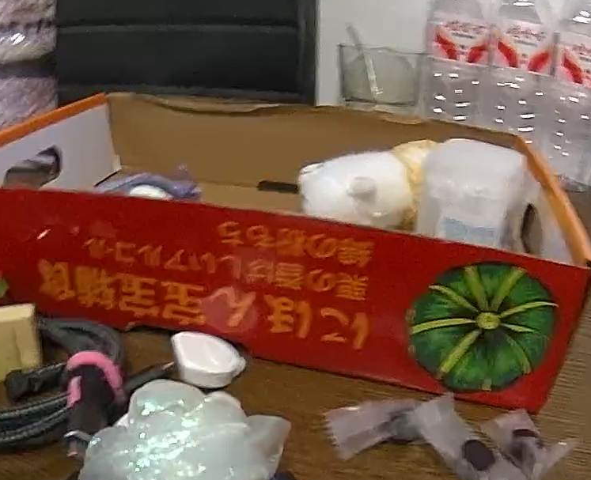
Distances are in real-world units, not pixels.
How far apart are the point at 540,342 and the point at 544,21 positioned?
41.6 centimetres

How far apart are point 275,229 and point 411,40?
44.7cm

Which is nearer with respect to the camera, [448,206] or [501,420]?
[501,420]

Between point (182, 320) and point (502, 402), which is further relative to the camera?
point (182, 320)

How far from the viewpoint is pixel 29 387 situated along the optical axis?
219mm

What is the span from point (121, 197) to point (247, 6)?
33.9 centimetres

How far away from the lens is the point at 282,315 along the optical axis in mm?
241

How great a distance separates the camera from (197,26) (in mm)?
526

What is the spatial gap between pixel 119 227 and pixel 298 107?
0.751 feet

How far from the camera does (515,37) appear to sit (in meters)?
0.514

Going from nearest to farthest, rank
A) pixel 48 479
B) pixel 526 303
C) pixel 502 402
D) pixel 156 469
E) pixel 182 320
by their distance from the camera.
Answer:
pixel 156 469, pixel 48 479, pixel 526 303, pixel 502 402, pixel 182 320

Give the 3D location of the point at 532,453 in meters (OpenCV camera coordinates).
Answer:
(0.091, 0.074, 0.197)

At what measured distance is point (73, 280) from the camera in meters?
0.259

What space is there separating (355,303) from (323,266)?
0.78 inches

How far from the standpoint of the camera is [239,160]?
1.509 feet

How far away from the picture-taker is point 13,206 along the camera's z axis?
0.247 meters

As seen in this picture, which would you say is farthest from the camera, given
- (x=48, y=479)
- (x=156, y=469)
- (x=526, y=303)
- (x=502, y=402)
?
(x=502, y=402)

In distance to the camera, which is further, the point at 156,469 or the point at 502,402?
the point at 502,402

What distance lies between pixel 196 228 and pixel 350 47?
1.388ft

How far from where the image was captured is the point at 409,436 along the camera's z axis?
20.8cm

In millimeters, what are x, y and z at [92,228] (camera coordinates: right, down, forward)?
(-87, -6, 243)

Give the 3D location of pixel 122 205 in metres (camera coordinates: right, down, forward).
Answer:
(-0.070, -0.015, 0.234)

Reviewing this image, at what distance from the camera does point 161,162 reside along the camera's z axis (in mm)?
474
